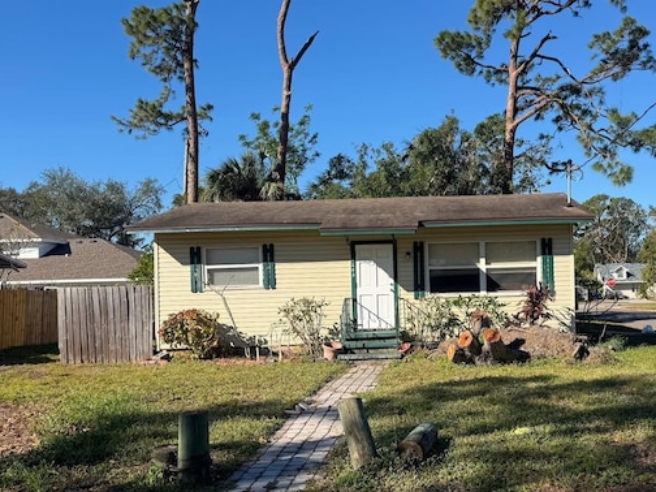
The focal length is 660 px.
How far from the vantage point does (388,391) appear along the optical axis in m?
8.91

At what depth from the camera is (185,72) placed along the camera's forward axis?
23.6 metres

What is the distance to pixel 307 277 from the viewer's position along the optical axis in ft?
45.2

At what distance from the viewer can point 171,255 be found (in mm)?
13785

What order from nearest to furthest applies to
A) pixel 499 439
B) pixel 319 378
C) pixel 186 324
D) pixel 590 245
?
pixel 499 439 → pixel 319 378 → pixel 186 324 → pixel 590 245

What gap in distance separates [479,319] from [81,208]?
44921 millimetres

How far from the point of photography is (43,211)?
171 ft

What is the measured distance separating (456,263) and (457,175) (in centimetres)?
1187

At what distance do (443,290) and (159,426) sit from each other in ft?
26.0

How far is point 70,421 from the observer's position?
24.6 ft

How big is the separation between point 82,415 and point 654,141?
2068 cm

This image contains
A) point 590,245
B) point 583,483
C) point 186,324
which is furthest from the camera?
point 590,245

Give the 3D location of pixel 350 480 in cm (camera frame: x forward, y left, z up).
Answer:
(503, -17, -180)

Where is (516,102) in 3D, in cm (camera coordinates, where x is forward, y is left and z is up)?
(2513, -717, 549)

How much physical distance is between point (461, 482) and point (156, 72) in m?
21.9

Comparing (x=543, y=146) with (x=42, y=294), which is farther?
(x=543, y=146)

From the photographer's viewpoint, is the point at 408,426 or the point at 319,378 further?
the point at 319,378

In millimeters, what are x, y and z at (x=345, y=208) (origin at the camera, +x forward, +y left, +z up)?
(14836, -397, 838)

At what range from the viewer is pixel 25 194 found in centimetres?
5603

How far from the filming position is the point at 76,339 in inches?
523

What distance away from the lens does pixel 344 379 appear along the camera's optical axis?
10.4m

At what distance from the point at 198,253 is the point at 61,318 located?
305 centimetres
